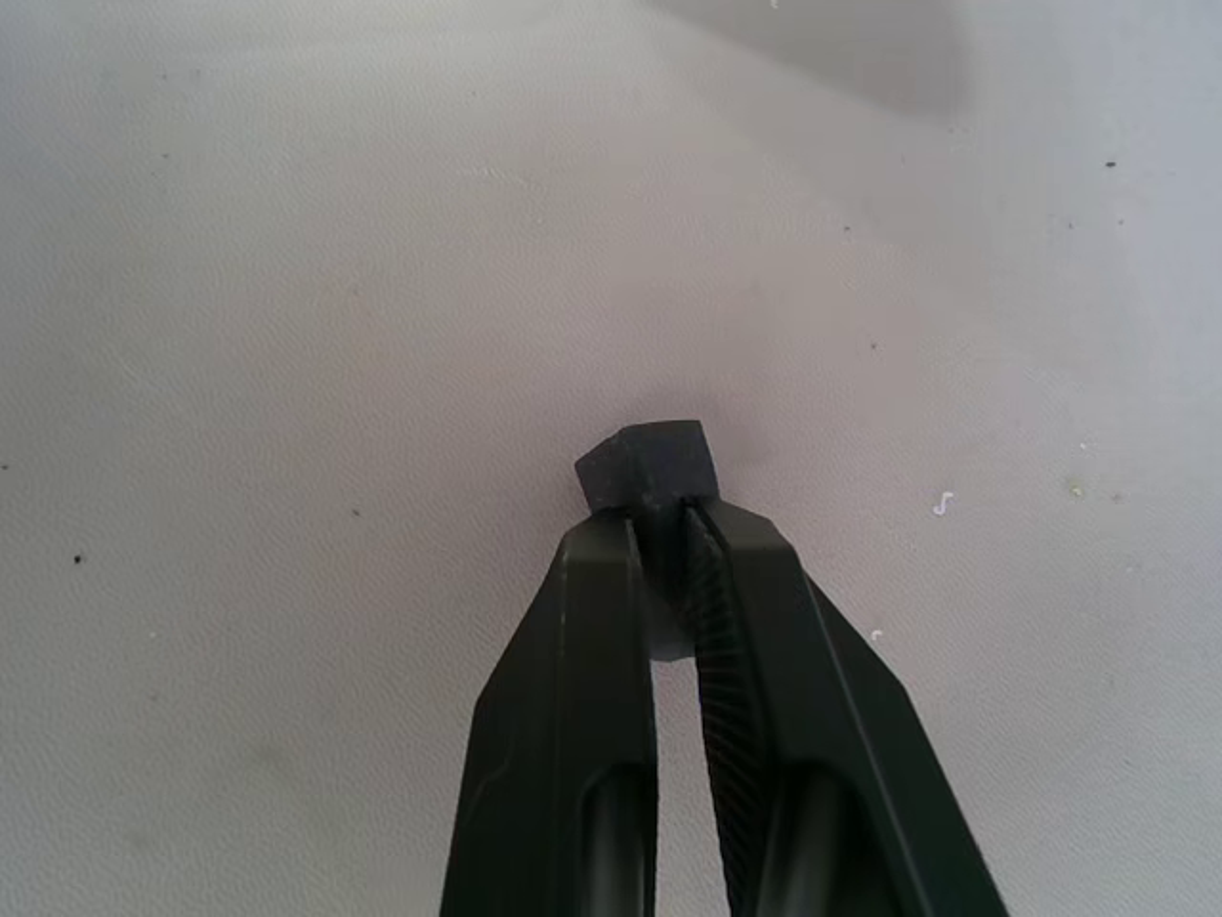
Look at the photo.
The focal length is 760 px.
Length of the small black stub at 646,467 (longest side)? Round it.
about 2 centimetres
how far is the small black stub at 646,467 from the table at 287,287 in real life
Round it.
about 6 centimetres
